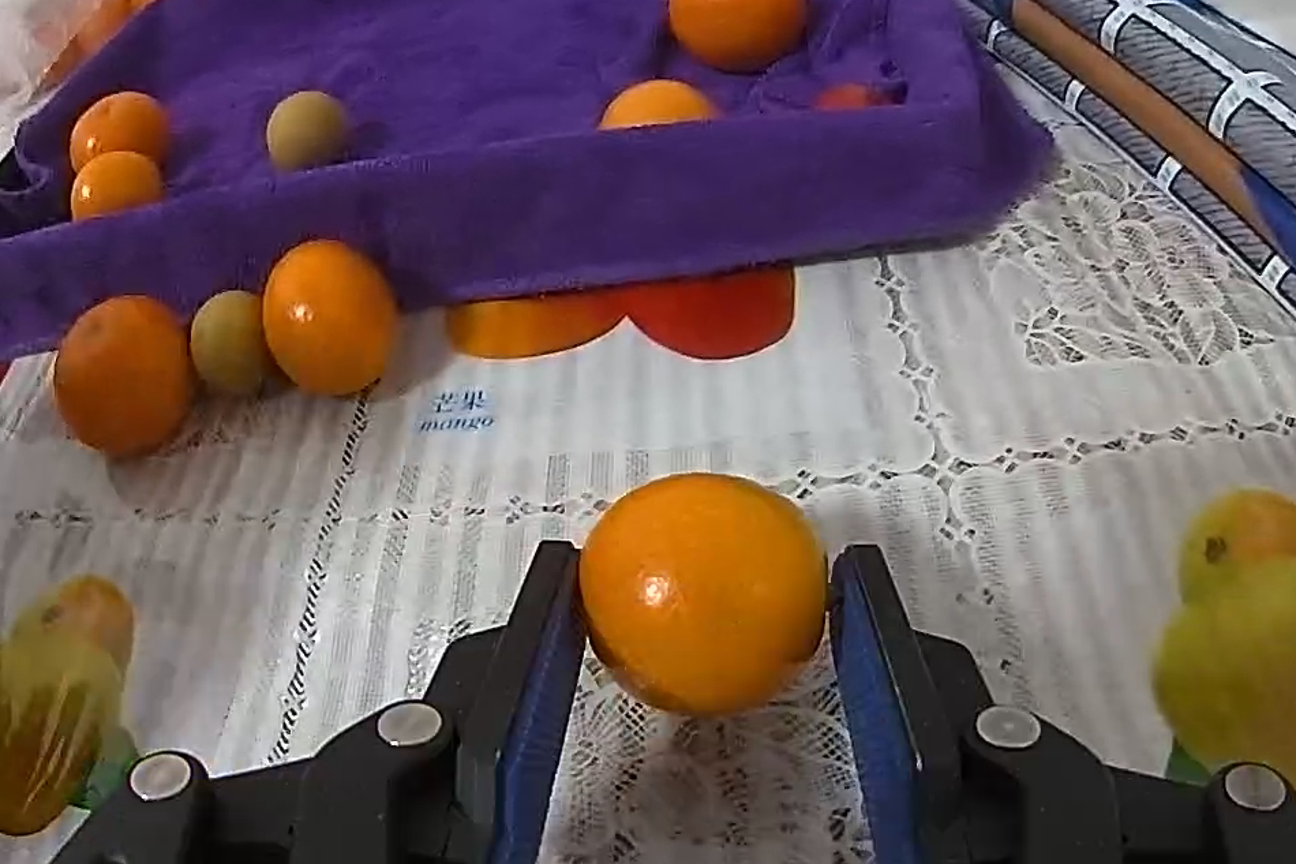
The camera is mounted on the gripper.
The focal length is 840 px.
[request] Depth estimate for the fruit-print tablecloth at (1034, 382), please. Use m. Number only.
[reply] 0.166
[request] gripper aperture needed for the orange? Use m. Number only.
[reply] 0.033
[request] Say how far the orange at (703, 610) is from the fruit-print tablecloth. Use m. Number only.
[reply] 0.098
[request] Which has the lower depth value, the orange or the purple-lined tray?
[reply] orange
